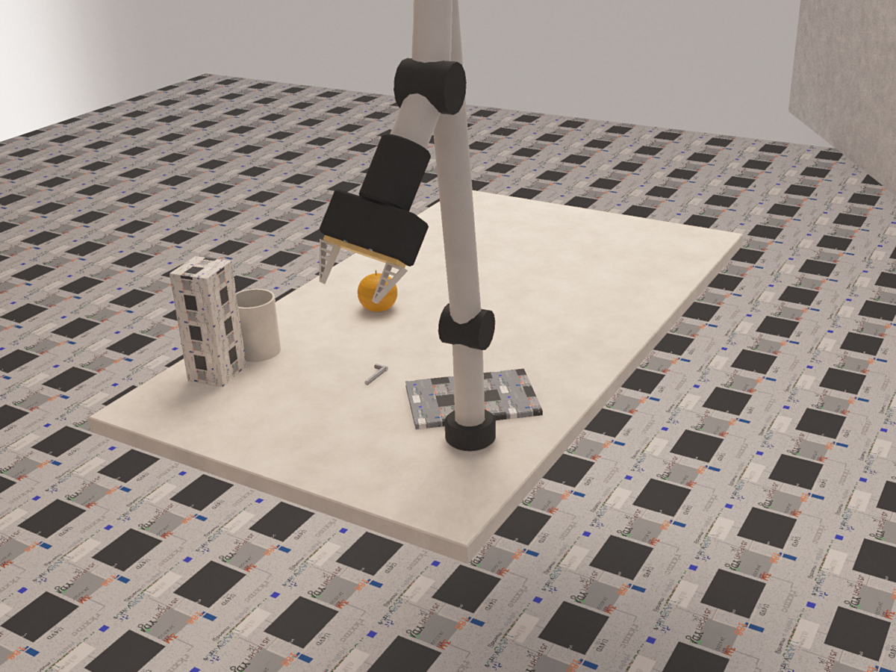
[request] Can you tell how far the spot at column 484, row 539 is from the camera?
[reply] 1.40m.
[request] ok so the mug near column 258, row 324 and the spot at column 884, row 97, which one is further away from the camera in this shot
[reply] The spot at column 884, row 97.
[request] Straight-line distance, the hex key near column 376, row 374 to the box near column 208, row 320?
[reply] 0.28m.
[request] Work out how far the book near column 499, row 394 is from the camera's viewpoint.
[reply] 1.67m.
